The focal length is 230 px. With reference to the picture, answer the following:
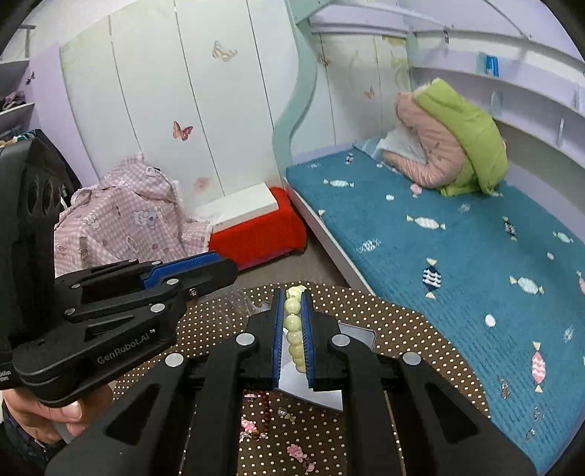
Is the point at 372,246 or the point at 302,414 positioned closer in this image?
the point at 302,414

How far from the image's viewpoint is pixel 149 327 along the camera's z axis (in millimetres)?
70

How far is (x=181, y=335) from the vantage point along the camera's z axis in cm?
32.7

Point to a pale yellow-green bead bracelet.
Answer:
(294, 324)

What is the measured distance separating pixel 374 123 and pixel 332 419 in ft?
5.490

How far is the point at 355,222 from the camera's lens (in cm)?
90.8

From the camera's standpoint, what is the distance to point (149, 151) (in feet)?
3.540

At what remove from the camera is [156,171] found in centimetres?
93.9

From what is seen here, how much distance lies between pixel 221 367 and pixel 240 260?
1.252 meters

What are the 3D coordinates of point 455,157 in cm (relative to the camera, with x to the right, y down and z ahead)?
(73.8, -36.4, 79.9)

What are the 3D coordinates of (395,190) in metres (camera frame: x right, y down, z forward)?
(0.503, -0.230, 1.028)

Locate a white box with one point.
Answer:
(360, 337)

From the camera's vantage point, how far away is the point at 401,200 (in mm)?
965

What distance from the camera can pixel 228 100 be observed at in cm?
108.6

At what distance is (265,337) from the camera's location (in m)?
0.083

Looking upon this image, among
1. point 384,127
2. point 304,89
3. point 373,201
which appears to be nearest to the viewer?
point 373,201

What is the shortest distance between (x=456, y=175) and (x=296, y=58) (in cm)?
107.3

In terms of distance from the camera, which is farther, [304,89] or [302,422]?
[304,89]

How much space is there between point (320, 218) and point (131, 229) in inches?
32.46

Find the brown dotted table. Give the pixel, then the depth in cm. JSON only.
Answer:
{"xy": [403, 320], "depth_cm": 28.0}
